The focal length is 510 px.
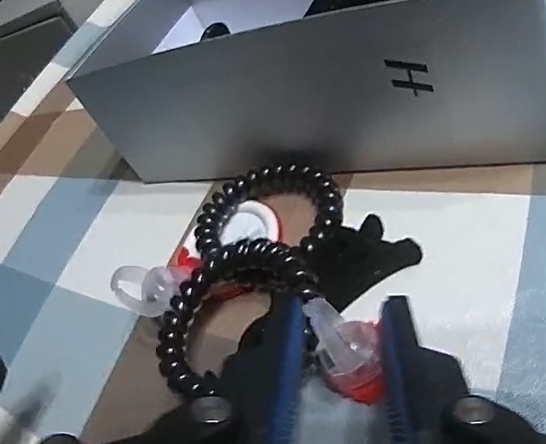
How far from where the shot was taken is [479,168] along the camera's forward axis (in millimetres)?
158

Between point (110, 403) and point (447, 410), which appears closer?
point (447, 410)

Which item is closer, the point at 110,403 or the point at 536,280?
the point at 536,280

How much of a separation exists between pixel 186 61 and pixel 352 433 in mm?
126

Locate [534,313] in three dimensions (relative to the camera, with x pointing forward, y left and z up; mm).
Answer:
(120, -67, -25)

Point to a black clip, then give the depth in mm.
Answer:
[371, 253], 145 mm

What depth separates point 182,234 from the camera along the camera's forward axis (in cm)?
20.4

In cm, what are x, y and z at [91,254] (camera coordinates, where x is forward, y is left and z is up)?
(22.4, 8.3, -1.6)

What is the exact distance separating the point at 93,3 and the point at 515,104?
1.557ft

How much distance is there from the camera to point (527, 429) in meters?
0.070

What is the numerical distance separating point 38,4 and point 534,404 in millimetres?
578

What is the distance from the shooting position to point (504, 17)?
0.112m

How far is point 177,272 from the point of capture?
0.166 metres

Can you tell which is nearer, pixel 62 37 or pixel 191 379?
pixel 191 379

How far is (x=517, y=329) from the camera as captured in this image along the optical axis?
0.395 feet

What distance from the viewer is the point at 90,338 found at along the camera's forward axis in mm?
191

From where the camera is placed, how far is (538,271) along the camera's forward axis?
0.414 ft

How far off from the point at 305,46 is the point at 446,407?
106mm
